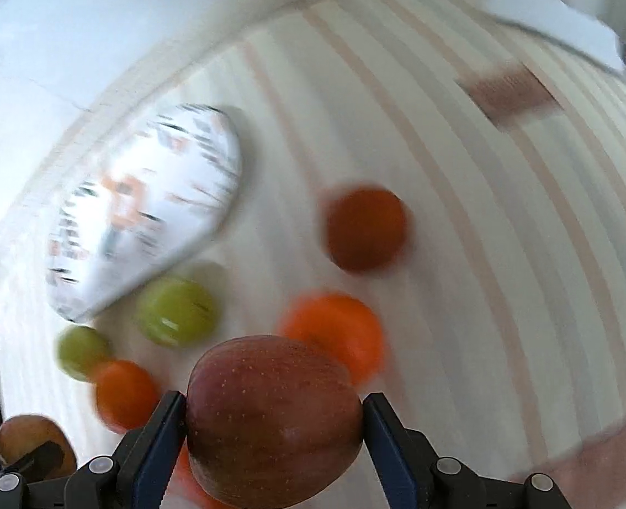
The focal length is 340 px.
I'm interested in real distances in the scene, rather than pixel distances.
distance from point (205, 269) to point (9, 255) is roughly 0.477 m
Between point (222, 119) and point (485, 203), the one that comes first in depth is point (485, 203).
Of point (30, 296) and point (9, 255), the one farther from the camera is point (9, 255).
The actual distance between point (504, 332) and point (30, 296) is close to 0.557 m.
